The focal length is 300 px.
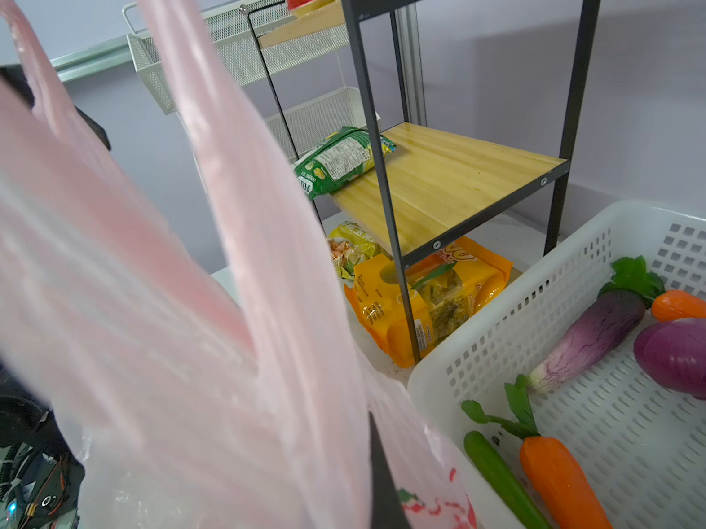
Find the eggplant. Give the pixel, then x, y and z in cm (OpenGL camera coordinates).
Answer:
[591,337], at (23.7, -6.8, -30.5)

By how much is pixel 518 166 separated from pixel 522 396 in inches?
8.43

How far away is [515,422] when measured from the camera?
0.29 m

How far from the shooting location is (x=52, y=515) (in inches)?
13.99

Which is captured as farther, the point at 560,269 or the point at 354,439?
the point at 560,269

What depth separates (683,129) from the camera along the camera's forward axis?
0.31 metres

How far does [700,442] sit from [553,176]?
0.24 meters

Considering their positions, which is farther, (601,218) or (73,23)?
(73,23)

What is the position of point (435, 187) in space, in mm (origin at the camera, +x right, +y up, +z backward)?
(90, 79, -327)

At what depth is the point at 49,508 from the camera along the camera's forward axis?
35.9 centimetres

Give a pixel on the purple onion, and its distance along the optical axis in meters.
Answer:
(699,356), 0.248 meters

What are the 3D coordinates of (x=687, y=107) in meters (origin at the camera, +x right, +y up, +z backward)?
(0.336, 0.148, -0.302)

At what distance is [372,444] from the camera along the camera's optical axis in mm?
78

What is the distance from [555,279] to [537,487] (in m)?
0.17

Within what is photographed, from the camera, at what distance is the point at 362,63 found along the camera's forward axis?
0.16 metres

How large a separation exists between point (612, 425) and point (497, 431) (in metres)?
0.10

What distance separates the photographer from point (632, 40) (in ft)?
1.05

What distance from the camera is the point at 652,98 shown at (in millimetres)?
324
